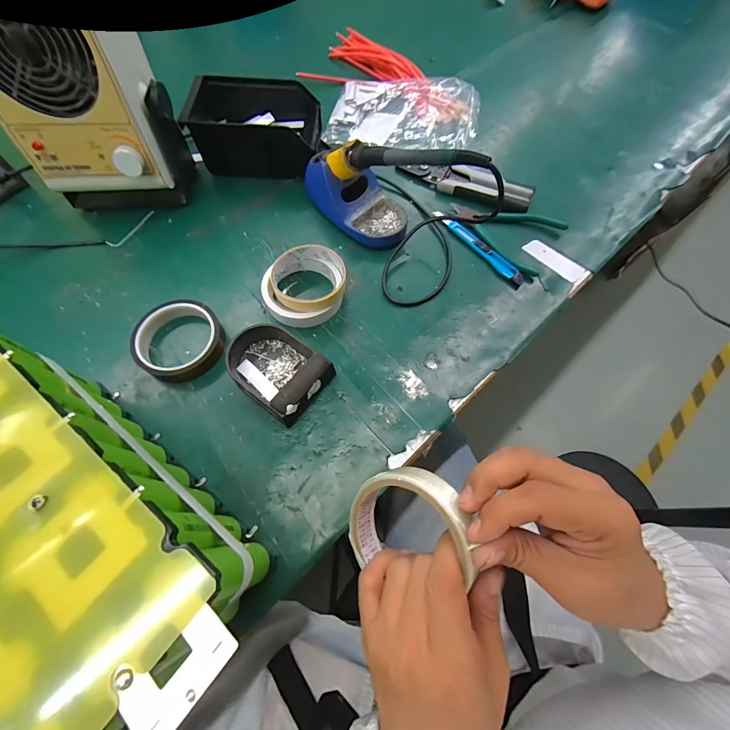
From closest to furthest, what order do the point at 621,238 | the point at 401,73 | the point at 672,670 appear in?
the point at 672,670 < the point at 621,238 < the point at 401,73

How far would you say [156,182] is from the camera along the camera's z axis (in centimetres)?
41.2

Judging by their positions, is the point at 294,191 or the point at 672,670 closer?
the point at 672,670

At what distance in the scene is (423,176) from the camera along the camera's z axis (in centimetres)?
50.0

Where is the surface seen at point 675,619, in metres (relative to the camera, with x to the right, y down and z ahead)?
(0.181, 0.148, 0.201)

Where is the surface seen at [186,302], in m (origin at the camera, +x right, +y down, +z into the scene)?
(-0.198, -0.070, 0.383)

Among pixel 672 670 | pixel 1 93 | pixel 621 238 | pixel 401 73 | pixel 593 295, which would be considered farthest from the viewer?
pixel 593 295

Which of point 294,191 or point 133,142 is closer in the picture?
point 133,142

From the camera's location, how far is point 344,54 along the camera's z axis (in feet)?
1.991

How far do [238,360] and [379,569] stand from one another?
0.246 metres

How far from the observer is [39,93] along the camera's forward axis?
1.157 feet

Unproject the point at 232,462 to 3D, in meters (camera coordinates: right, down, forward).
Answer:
(-0.130, 0.095, 0.337)

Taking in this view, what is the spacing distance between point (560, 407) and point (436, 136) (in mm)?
1314

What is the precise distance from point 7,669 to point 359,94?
2.365ft

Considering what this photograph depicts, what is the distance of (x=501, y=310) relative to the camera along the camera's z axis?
413mm

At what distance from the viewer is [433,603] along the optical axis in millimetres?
193

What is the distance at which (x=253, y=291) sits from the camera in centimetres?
42.2

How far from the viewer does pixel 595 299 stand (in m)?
1.264

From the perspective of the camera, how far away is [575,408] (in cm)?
144.2

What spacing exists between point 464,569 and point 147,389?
348 mm

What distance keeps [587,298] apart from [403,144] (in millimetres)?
1102

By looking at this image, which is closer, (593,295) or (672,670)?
(672,670)

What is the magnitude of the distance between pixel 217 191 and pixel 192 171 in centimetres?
4.4
